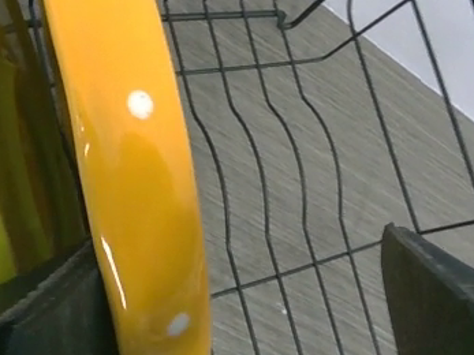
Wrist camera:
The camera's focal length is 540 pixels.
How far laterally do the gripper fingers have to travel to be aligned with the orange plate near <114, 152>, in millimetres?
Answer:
26 mm left.
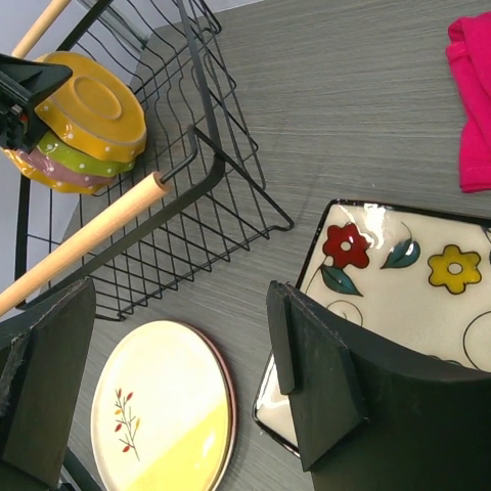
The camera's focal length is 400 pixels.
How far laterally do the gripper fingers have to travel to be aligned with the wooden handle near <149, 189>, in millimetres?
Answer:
25 mm left.
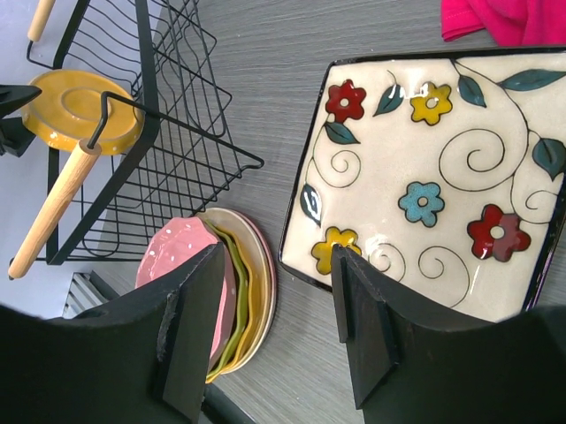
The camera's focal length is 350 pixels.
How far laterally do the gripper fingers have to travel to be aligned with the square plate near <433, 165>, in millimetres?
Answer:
119 mm right.
